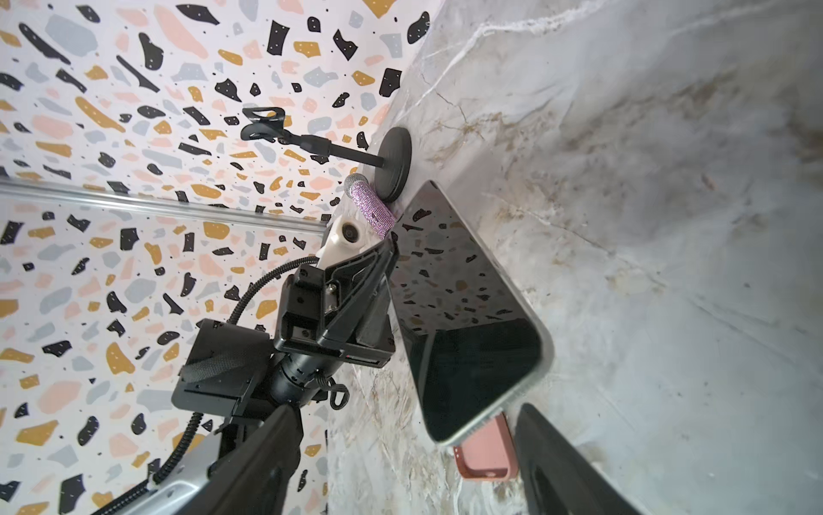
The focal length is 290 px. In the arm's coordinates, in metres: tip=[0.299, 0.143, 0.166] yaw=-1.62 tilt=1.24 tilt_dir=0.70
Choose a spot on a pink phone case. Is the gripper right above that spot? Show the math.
Pink phone case: at (484, 455)
Spot straight below the gripper: (490, 409)
Offset right in the image ≈ -0.137 m
Offset up in the image ≈ -0.065 m
Image right, in the arm's axes = (cos(yaw), sin(yaw)) = (cos(-1.62), sin(-1.62)) = (-0.049, -0.999)
Image up, in the arm's axes = (-sin(yaw), cos(yaw)) = (0.999, -0.049)
Move = offset right * image right + offset up * image up = -0.137 * (-0.049, -0.999) + (-0.065) * (0.999, -0.049) = (-0.058, 0.140) m
Goal = tip + move = (0.299, 0.143) + (-0.058, 0.140) = (0.241, 0.283) m
Length of the move = sqrt((-0.058)^2 + 0.140^2) = 0.152 m
Lined up (within 0.02 m)? 0.152 >= 0.02, so no
